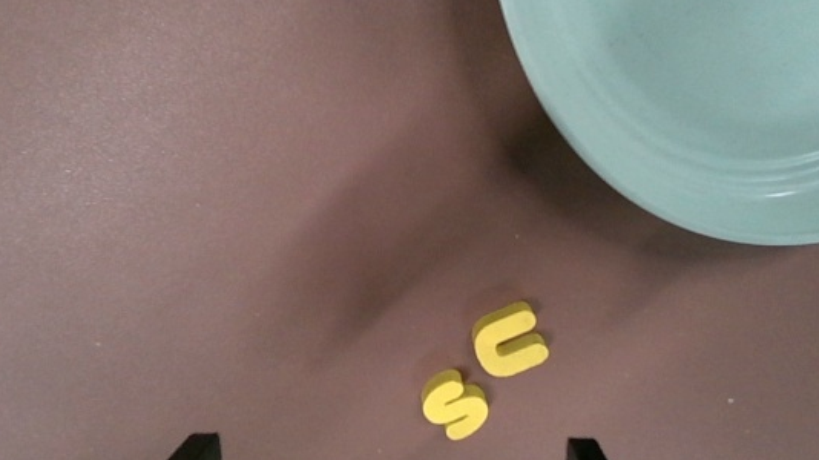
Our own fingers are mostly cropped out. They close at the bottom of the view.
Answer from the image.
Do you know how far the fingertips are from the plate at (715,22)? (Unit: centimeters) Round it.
16
